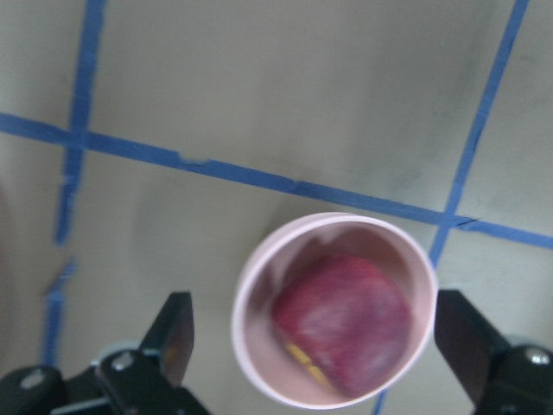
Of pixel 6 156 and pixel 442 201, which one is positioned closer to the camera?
pixel 6 156

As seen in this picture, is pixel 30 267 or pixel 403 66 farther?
pixel 403 66

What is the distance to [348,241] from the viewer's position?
25.2cm

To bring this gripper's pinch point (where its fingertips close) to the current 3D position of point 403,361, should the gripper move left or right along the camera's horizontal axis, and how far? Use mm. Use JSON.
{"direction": "right", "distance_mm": 59}

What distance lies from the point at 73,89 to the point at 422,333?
0.245 m

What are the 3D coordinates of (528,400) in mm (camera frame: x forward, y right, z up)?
(79, 48, -38)

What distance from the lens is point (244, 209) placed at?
25.2 cm

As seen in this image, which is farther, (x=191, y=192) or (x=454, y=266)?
(x=454, y=266)

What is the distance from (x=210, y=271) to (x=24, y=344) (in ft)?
0.386

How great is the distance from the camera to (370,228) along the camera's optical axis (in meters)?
0.249

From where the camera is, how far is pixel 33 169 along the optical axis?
218mm

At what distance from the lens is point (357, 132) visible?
0.841 ft

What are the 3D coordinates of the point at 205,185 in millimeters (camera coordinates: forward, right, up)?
(242, -47, 12)

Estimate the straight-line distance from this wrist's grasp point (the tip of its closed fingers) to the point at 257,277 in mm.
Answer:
82

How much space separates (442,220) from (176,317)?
0.728 ft

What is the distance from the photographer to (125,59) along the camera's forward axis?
8.44 inches

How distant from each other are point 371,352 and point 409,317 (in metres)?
0.031

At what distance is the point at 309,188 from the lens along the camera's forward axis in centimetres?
25.9

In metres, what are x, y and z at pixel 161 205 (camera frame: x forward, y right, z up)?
(0.239, -0.072, 0.000)

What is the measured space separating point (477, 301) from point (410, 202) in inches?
4.21

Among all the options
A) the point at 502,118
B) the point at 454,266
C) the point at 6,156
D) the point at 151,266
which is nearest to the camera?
the point at 6,156

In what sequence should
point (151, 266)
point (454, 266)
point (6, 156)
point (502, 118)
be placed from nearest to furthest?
point (6, 156) → point (151, 266) → point (502, 118) → point (454, 266)

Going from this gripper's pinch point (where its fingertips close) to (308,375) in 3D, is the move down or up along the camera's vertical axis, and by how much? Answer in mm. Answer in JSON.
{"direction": "down", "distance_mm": 62}

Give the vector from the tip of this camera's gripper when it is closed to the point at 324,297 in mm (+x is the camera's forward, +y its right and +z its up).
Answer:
(67, 12, -13)

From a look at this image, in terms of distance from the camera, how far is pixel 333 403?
0.232 m

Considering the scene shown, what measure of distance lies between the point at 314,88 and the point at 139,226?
0.434 ft

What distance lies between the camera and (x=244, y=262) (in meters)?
0.262
